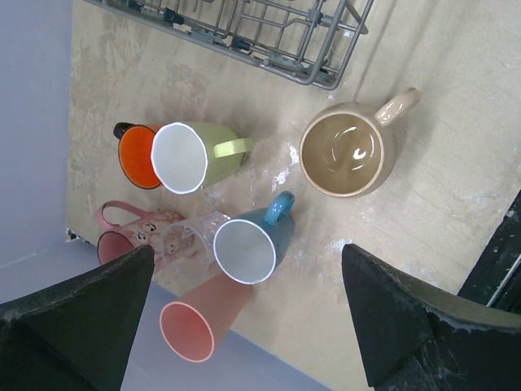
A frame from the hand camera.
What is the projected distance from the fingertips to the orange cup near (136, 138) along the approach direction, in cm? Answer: 27.9 cm
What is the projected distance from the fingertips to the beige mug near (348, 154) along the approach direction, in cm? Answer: 22.2 cm
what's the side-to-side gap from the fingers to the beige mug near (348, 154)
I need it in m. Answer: Right 0.113 m
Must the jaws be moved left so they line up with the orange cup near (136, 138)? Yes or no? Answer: Yes
